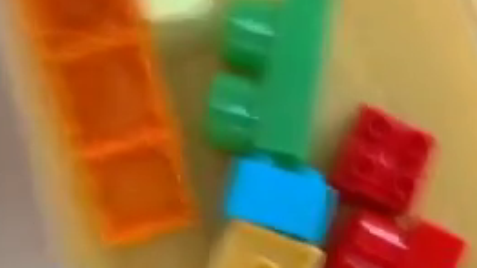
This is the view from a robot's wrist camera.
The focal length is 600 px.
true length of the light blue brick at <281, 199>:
3.6 centimetres
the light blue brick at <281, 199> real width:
2.0 centimetres
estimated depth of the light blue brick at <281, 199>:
19.1 centimetres
